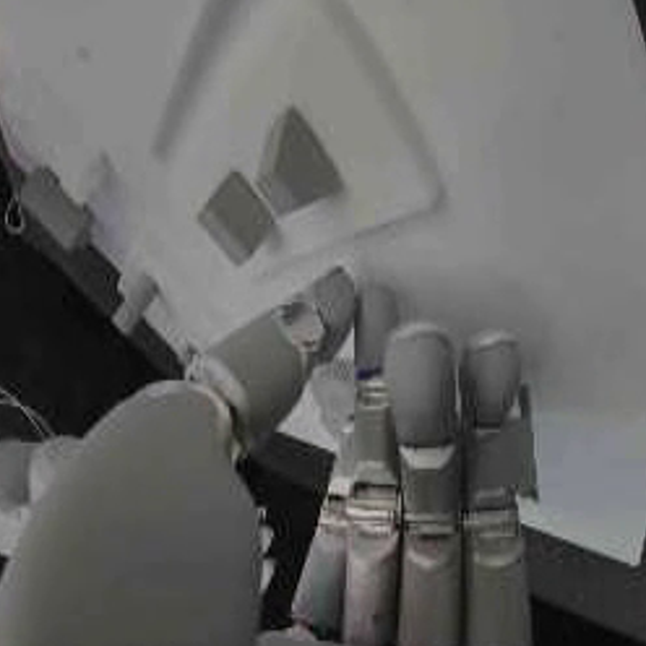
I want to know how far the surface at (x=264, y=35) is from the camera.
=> 80 millimeters
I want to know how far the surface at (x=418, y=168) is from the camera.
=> 82 millimeters
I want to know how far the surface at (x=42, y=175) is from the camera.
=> 206 millimeters
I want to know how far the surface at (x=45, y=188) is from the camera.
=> 208 millimeters
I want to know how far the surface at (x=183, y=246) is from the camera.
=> 181 millimeters
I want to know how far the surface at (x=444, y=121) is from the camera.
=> 77 millimeters
